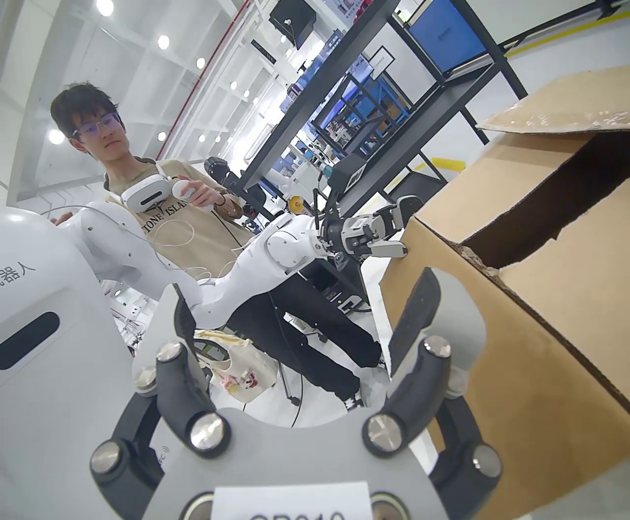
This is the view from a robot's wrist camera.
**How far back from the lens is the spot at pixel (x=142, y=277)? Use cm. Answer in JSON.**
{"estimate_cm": 48.0}

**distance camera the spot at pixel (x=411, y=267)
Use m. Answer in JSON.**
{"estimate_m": 0.290}

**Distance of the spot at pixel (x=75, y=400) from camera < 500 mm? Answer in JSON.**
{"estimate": true}

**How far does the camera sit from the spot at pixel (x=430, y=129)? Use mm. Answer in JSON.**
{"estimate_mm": 691}

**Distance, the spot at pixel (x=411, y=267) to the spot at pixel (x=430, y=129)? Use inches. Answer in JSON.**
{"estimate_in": 23.9}

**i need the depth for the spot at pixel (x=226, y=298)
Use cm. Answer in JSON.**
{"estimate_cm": 55.9}

